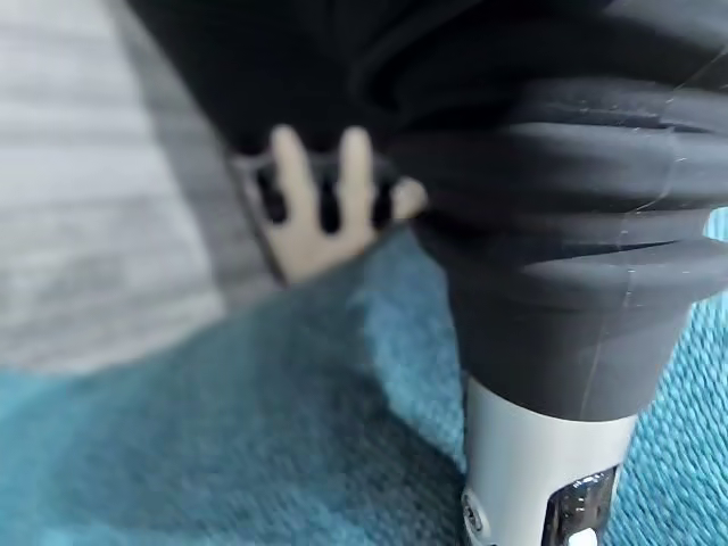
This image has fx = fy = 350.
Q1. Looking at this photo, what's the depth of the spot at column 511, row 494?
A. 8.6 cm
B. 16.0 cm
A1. A

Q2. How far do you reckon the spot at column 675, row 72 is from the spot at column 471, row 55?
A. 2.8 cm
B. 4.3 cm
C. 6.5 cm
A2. B

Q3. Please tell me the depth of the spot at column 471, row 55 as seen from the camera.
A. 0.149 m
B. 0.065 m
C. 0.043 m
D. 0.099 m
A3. B

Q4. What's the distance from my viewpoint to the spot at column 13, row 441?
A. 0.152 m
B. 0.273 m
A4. A

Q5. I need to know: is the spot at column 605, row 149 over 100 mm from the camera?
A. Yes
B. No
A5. B

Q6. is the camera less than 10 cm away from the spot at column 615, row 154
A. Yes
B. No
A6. A

